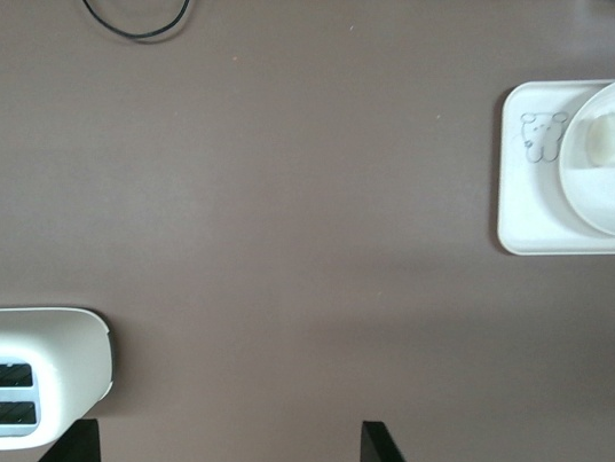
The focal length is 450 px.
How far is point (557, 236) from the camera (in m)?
0.589
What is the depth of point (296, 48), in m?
0.574
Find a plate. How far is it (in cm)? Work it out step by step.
Pixel: (592, 196)
Endpoints: (589, 100), (589, 224)
Size in the image = 224 - 100 = 124 px
Actual size ≈ 15.9 cm
Distance from the camera = focal length · actual size / size in the image = 450 · 15.9 / 124 = 57.7 cm
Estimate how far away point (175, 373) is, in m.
0.622
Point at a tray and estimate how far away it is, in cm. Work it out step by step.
Pixel: (530, 185)
Endpoints: (556, 82), (559, 254)
Size in the image = √((559 - 556)² + (254 - 82)²) = 172 px
Actual size ≈ 22.3 cm
Distance from the camera = focal length · actual size / size in the image = 450 · 22.3 / 172 = 58.3 cm
